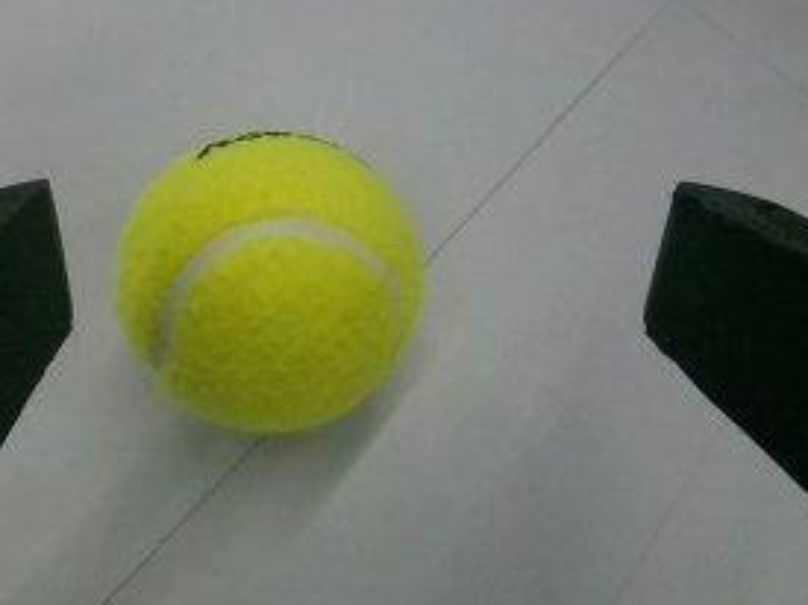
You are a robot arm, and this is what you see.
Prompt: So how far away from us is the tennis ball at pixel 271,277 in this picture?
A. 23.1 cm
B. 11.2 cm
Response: B

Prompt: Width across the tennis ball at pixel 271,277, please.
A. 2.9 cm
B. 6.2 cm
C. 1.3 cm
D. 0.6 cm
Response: B

